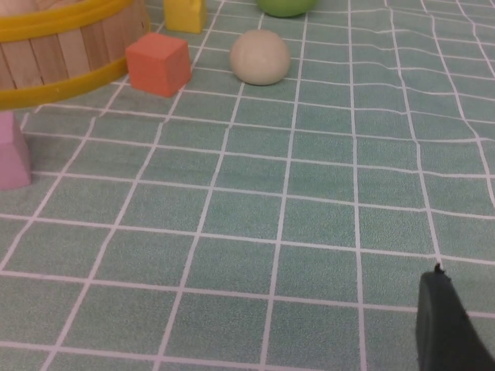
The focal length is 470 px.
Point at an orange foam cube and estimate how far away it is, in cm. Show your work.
Location: (158, 54)
Edge pixels: (126, 56), (190, 72)
Size in pixels = √((190 - 126)² + (72 - 56)²) = 66 px
True size ≈ 5.3 cm
Distance from the camera = focal length · true size / size in pixels = 470 · 5.3 / 66 = 37.7 cm
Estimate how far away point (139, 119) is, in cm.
37.3
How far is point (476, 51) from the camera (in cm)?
48.6
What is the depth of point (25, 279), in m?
0.255
